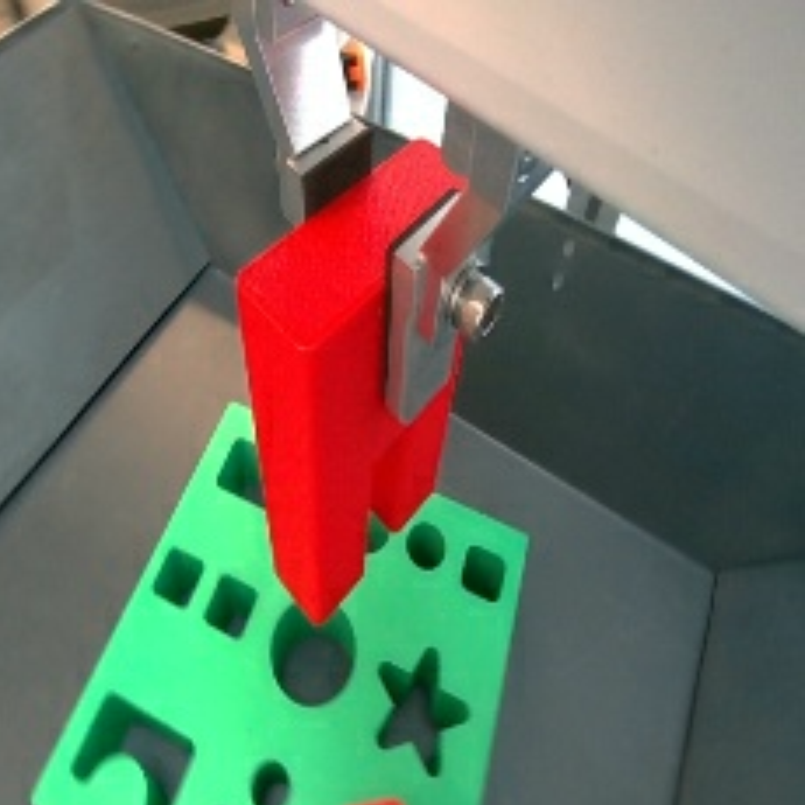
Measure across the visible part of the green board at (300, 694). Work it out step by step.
Physical size: about 22.9 cm
Endpoints: (124, 616), (486, 776)
Apparent size = sqrt((486 - 124)^2 + (776 - 616)^2) = 396 px
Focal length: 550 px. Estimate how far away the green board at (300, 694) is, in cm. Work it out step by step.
Distance = focal length * physical size / apparent size = 550 * 22.9 / 396 = 31.8 cm
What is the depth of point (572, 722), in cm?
36.6
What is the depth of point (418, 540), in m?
0.387
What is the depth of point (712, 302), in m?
0.339
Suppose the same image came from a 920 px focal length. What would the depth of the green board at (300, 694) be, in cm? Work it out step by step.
Distance = focal length * physical size / apparent size = 920 * 22.9 / 396 = 53.2 cm
